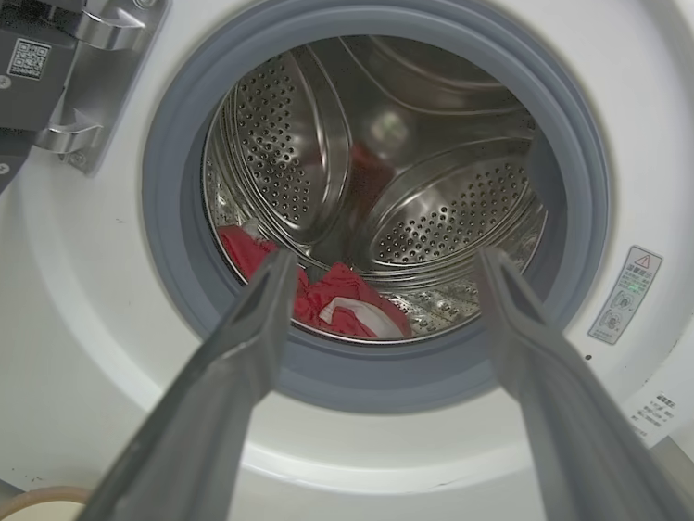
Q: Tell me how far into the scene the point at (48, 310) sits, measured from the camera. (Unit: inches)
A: 15.3 in.
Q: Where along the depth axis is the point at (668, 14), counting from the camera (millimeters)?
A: 235 mm.
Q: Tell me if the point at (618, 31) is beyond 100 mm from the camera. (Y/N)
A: Y.
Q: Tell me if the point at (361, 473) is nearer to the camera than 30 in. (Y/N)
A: Y.
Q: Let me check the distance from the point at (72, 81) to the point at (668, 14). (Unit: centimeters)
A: 37.8 cm.
